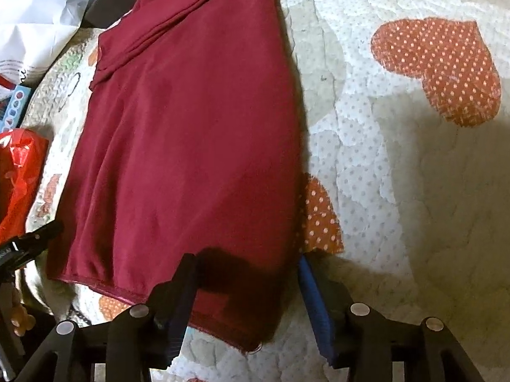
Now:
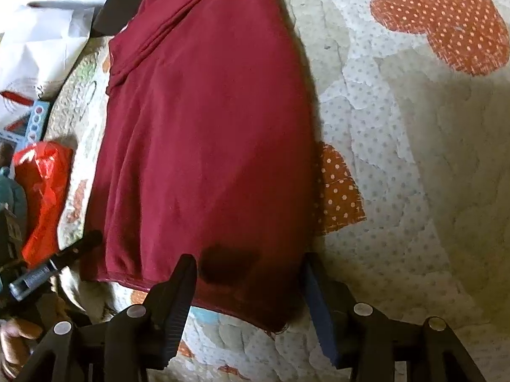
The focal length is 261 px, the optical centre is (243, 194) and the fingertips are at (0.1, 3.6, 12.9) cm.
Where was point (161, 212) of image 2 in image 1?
[138, 222]
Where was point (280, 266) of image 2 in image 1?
[260, 290]
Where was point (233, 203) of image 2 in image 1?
[214, 225]
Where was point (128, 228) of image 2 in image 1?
[102, 233]
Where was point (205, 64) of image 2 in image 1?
[196, 77]
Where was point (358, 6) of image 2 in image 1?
[359, 41]
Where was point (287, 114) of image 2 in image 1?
[276, 142]
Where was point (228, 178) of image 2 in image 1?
[210, 199]
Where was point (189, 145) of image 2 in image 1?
[172, 159]
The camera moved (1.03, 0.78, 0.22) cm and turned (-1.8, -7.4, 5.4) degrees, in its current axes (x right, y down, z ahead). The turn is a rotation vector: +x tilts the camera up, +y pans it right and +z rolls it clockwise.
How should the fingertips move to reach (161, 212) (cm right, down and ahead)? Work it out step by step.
Same point in image 1: (138, 222)
Lens distortion: too large to triangulate
Depth ≈ 19.0 cm
Right of the camera ≈ -6.2 cm
Down from the camera ≈ 1.3 cm
From the fingertips = (right, down, depth) − fingertips = (-6.2, 1.3, 19.0) − (0.1, 3.6, 12.9) = (-6.3, -2.3, 6.1) cm
Would closing now pinch that exact spot? no
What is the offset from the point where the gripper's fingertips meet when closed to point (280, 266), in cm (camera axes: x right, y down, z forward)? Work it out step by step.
Same point in image 1: (260, 290)
Lens distortion: small
With the camera's turn undone = (260, 290) rotated by (1.8, 7.4, -5.4) degrees = (303, 279)
Disparity in x = 303 − 280 = 23 px
Pixels from centre = 303 − 243 = 60 px
Depth = (focal length × move right − pixels from centre × move ahead) / disparity = (261 × 1.03 − 60 × 0.22) / 23 = (268.83 − 13.2) / 23 = 255.63 / 23 = 11.1 cm
Right of the camera = (x − centre x) × depth / focal length = (280 − 243) × 11.1 / 261 = 1.6 cm
Down from the camera = (y − centre y) × depth / focal length = (266 − 194) × 11.1 / 261 = 3.1 cm
From the fingertips = (right, down, depth) − fingertips = (1.6, 3.1, 11.1) − (0.1, 3.6, 12.9) = (1.5, -0.5, -1.8) cm
Would closing now pinch that exact spot? yes
